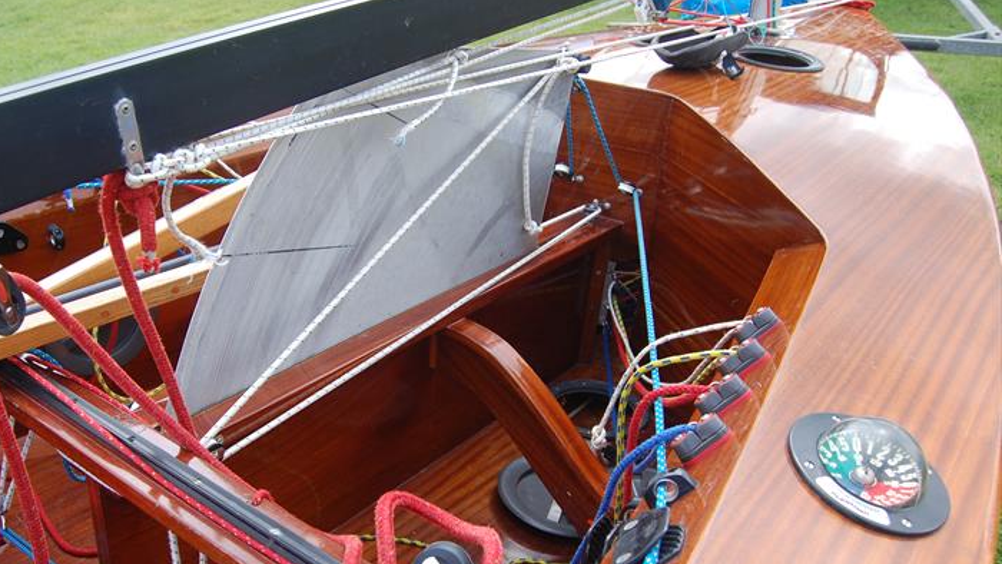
Question: Give me the range from the camera to the red rope at pixel [129, 281]. Reply in plain English.
Answer: From the lens, the red rope at pixel [129, 281] is about 96.3 cm away.

Question: How far does the camera sit from point [743, 455]? Reply in plain English.
Answer: The distance between the lens and point [743, 455] is 101.7 cm.

Question: Point [840, 319] and point [186, 520]: which one is nearer to the camera? Reply in plain English.
Answer: Weighing point [840, 319] against point [186, 520] for camera distance, the nearer is point [186, 520].

Question: For this image, is point [782, 463] less than 80 cm away from the camera? Yes or no?
Answer: No

